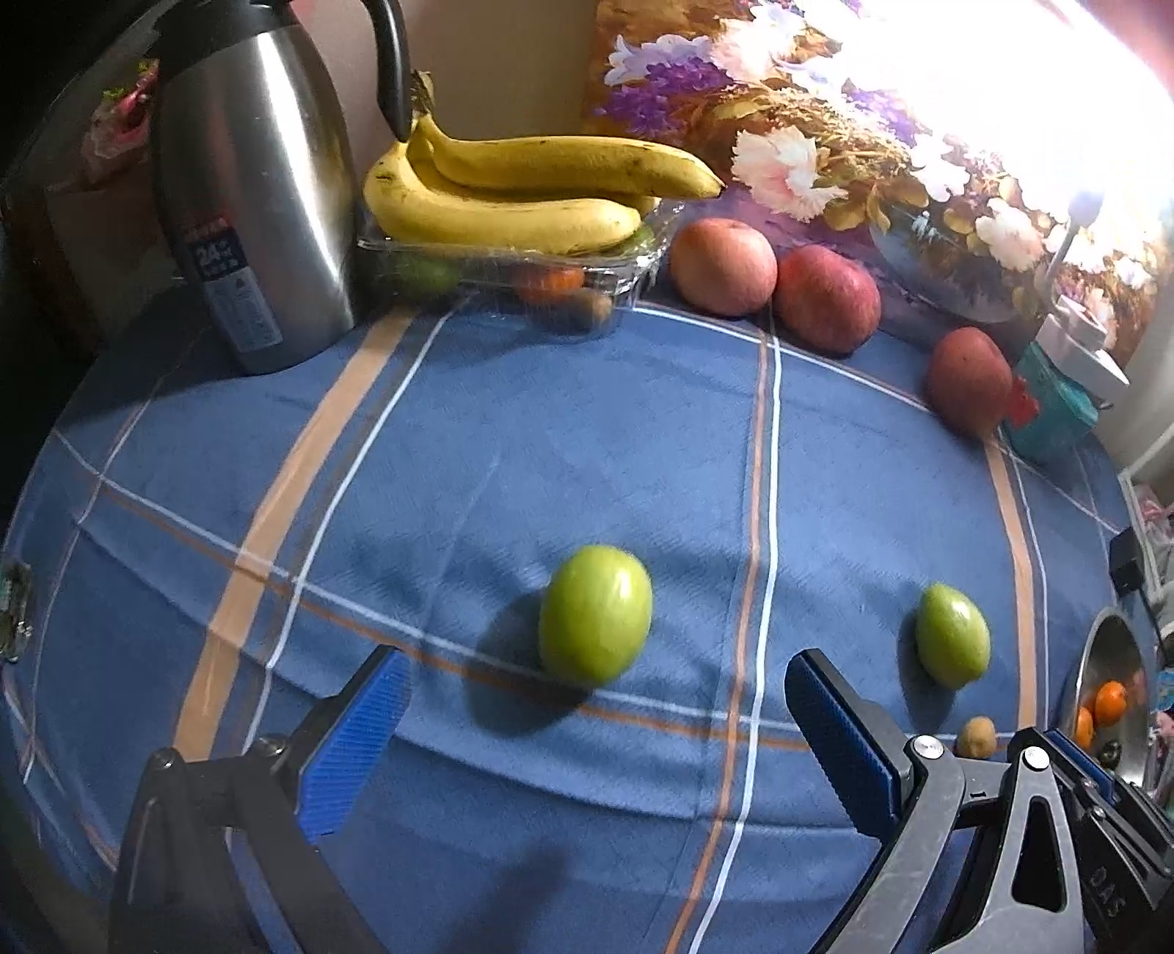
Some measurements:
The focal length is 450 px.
Question: Quick check: is the smooth green fruit near 596,604 less than 5cm wide? (Y/N)
Answer: Y

Question: Pretend the robot grabs the smooth green fruit near 596,604 and brings it to the brushed-steel kettle. Does the gripper carry it left or right in the frame?
Answer: left

Question: which way does the brushed-steel kettle move in the image to get to the smooth green fruit near 596,604, up or down?
Answer: down

